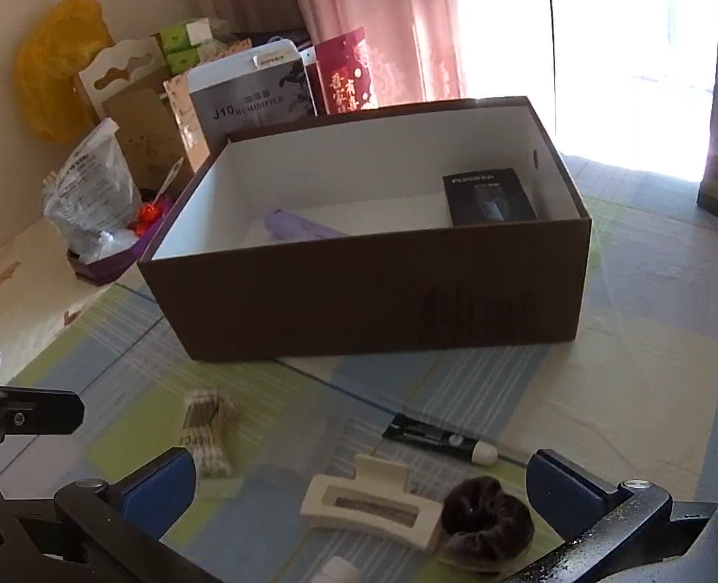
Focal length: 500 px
1. Range to the spot at pixel <714, 94>? Give it in metres.
0.406 m.
2. Does the camera see the spot at pixel <137, 35> at a greater distance than the spot at pixel <348, 74>? (yes/no)
Yes.
3. does the spot at pixel <454, 112> sit further than 0.8 m away from the lens
(yes/no)
No.
